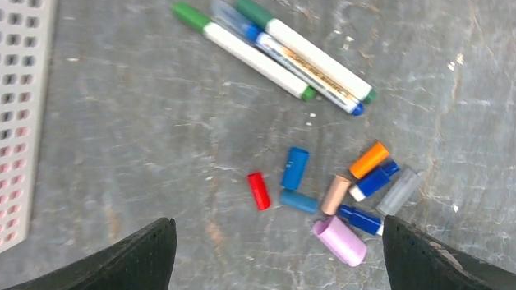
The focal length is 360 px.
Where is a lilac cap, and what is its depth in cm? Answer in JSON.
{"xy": [338, 237], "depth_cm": 27.6}
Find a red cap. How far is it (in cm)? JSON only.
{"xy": [255, 182], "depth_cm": 28.7}
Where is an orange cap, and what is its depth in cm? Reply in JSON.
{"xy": [377, 154], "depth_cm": 26.6}
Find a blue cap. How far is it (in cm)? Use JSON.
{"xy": [292, 198], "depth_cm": 28.5}
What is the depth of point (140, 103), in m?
0.30
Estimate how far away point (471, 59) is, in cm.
24.7
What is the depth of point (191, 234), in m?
0.32
